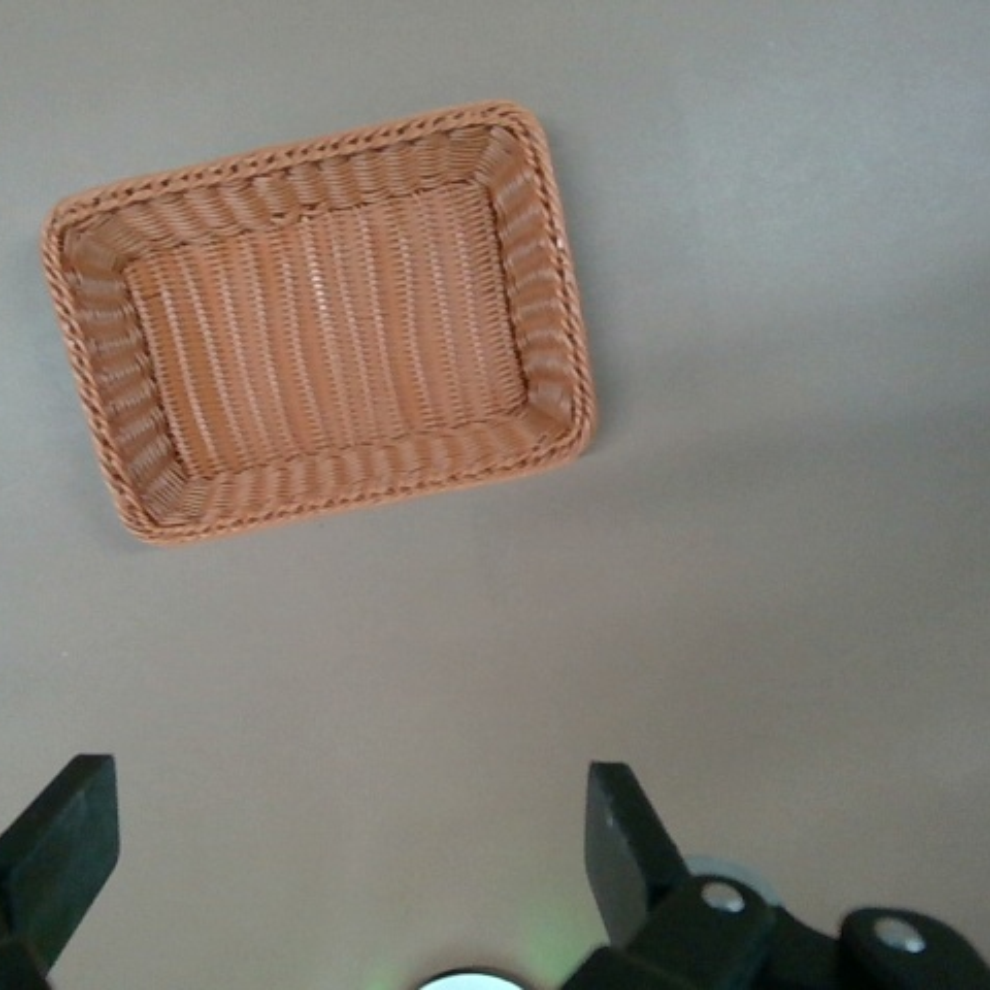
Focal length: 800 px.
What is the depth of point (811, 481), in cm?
62.4
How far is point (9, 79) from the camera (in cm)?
56.5
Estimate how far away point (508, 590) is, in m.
0.641
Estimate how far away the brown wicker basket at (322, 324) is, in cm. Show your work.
Actual span ≈ 34.3 cm
Opposite edges: (78, 381), (571, 272)
Span in pixels = √((571 - 78)² + (381 - 272)²) = 505 px
Distance = focal length · actual span / span in pixels = 800 · 34.3 / 505 = 54.3 cm
